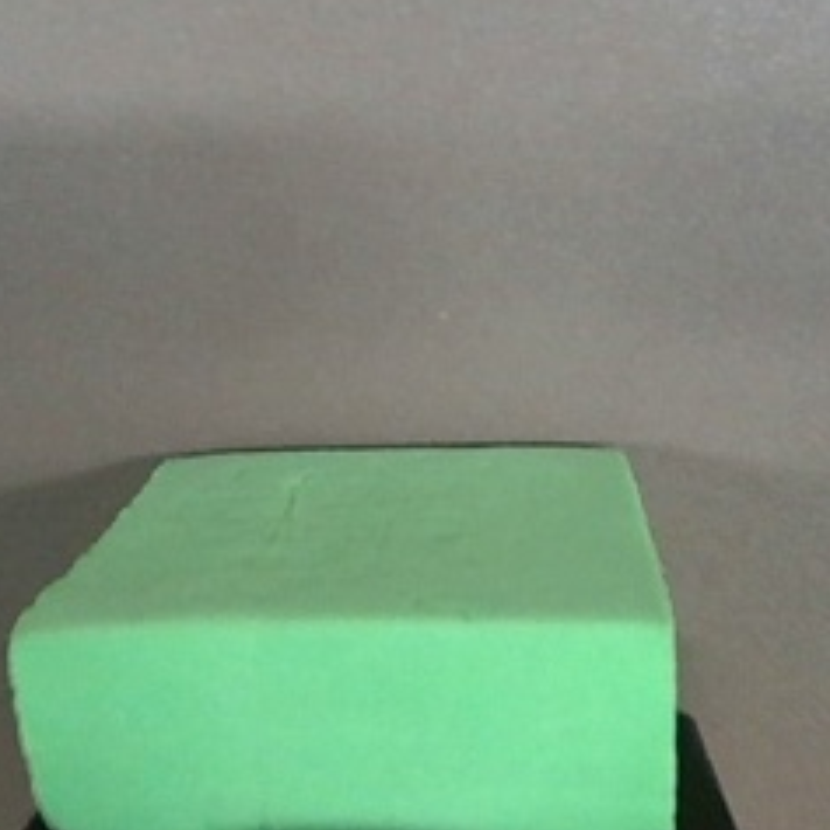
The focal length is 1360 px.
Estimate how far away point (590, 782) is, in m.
0.12
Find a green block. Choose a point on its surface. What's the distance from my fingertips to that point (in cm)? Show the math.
Where the fingertips would meet: at (399, 768), depth ≈ 16.4 cm
Green block: at (344, 705), depth ≈ 12.0 cm
Ahead = object depth − fingertip depth = 12.0 − 16.4 = -4.4 cm
Right of the fingertips ≈ -0.2 cm
Down from the fingertips ≈ -2.1 cm
Distance = √(ahead² + right² + down²) = √((-4.4)² + (-0.2)² + (-2.1)²) = 4.9 cm
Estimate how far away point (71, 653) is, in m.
0.12
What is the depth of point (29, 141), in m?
0.17
